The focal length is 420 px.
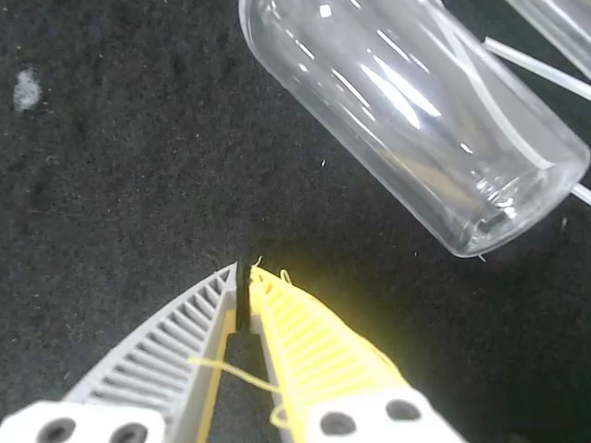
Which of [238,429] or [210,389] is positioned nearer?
[210,389]

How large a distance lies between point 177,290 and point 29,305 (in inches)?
1.95

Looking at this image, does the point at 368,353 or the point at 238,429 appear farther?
the point at 238,429

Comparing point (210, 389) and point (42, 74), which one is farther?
point (42, 74)

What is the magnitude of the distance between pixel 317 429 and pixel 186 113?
10.5 cm

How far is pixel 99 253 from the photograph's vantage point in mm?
138

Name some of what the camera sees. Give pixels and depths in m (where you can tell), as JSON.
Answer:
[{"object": "black worktop", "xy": [112, 166], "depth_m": 0.140}, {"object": "clear bottle", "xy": [406, 121]}]

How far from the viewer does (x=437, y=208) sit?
129 mm

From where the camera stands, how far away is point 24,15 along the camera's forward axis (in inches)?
5.79

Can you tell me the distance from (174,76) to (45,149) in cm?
5.0

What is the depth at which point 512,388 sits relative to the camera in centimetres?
12.9

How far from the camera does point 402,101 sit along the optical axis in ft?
0.413

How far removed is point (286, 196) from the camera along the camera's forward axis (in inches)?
5.36

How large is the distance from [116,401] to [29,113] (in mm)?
109

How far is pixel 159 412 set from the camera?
7.7 cm

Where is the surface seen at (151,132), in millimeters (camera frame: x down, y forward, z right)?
(-28, 140, -44)

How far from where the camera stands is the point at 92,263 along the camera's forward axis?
0.138 meters

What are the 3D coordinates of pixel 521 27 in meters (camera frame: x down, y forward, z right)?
(-0.061, 0.135, 0.076)
